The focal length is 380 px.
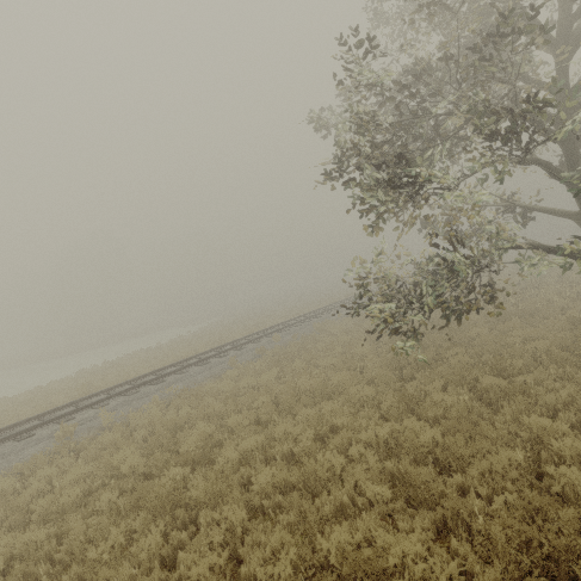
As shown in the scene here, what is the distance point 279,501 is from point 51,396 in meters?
17.4

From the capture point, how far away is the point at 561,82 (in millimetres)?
6415

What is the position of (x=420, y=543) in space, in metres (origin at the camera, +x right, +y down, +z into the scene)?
(1.42, 2.78, 4.50)

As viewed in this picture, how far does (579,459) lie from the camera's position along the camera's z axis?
5.70 m

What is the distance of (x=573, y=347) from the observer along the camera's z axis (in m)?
10.2

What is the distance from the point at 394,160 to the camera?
850cm

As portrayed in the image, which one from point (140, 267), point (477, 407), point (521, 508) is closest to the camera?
point (521, 508)

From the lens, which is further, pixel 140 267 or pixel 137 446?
pixel 140 267

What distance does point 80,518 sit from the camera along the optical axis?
22.7 ft

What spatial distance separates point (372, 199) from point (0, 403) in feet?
72.8

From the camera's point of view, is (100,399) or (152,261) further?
(152,261)

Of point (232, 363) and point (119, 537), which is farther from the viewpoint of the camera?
point (232, 363)

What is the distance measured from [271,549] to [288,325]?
1777 centimetres

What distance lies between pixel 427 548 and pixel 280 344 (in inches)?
586

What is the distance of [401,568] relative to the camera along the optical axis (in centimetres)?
446

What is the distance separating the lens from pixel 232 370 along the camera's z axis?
15.5 meters

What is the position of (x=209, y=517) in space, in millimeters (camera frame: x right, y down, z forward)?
(-1310, 3576, 6227)

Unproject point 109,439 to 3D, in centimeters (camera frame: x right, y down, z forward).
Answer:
(-506, 411, 1058)

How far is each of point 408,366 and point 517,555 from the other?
7843 mm

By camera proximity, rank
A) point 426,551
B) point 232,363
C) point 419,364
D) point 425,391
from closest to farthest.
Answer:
point 426,551
point 425,391
point 419,364
point 232,363
